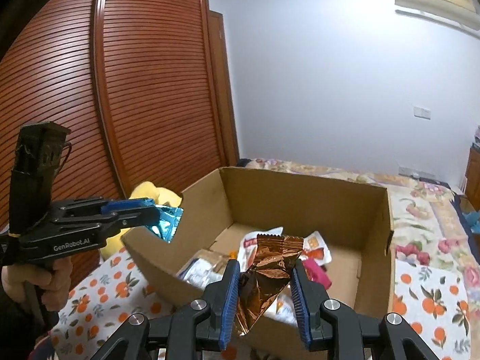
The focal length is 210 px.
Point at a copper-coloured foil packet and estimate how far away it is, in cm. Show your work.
Pixel: (266, 278)
Edges: (241, 274), (281, 291)
Size in pixels = √((281 - 241)² + (291 - 274)²) = 43 px
Real size ≈ 2.4 cm
Distance from the camera = focal length · real size / size in pixels = 210 · 2.4 / 43 = 11.7 cm
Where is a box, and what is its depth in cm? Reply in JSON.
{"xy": [234, 201], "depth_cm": 42.2}
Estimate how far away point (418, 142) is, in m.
1.49
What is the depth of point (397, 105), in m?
1.41
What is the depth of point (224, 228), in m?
0.42
